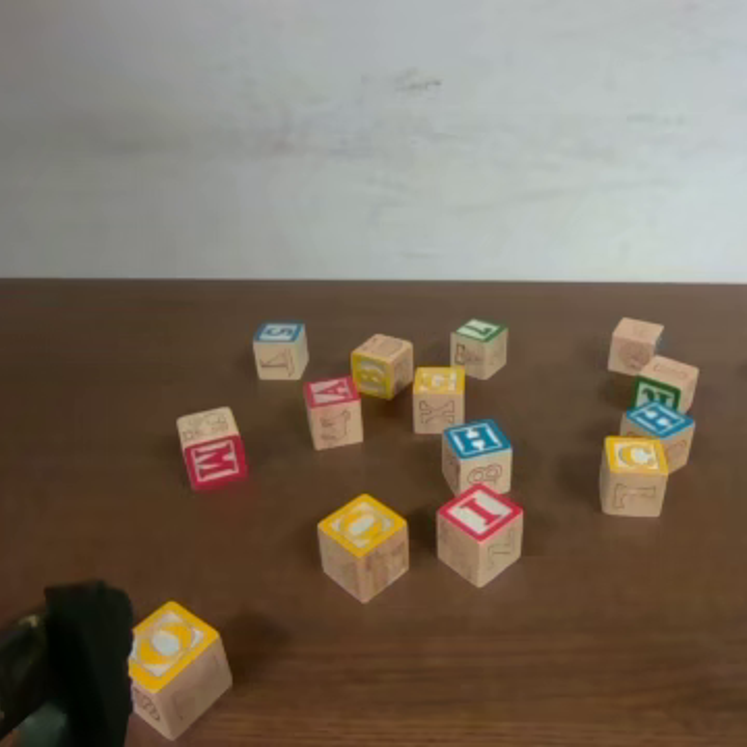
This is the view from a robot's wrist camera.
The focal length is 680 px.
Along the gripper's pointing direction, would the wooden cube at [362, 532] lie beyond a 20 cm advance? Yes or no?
no

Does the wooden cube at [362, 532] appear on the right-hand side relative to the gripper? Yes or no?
no

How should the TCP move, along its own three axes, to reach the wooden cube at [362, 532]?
4.4 cm to the left, 12.6 cm down and 17.2 cm forward

